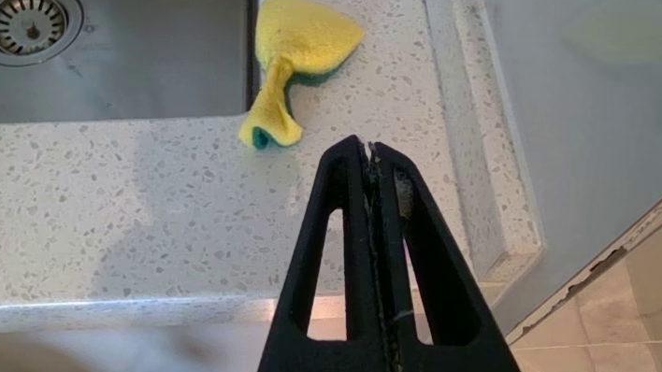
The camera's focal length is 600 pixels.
Camera distance of the spot at pixel (71, 72)? No need to be exact. around 58 cm
Camera distance of the spot at pixel (222, 352)? No need to be exact. around 32 cm
Camera distance of the spot at pixel (229, 148)? No need to be exact. around 28 cm
